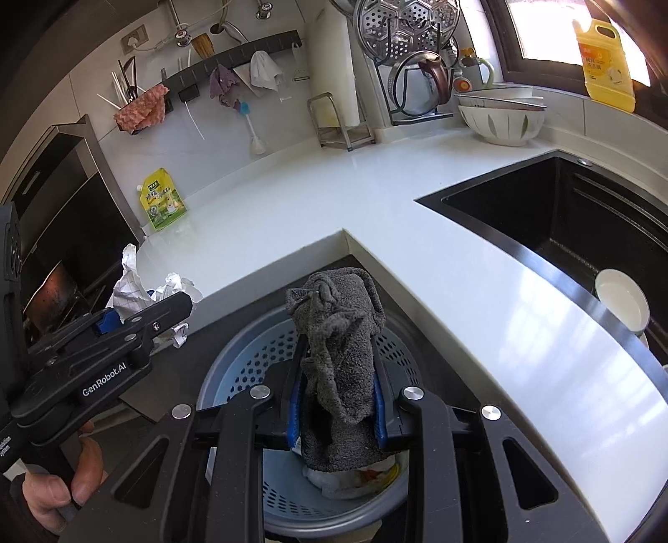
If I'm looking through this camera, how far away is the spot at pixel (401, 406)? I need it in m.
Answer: 0.07 m
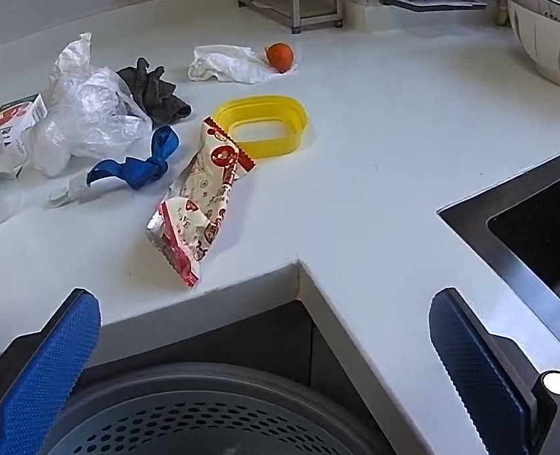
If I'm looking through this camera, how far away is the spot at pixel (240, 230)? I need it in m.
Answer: 0.25 m
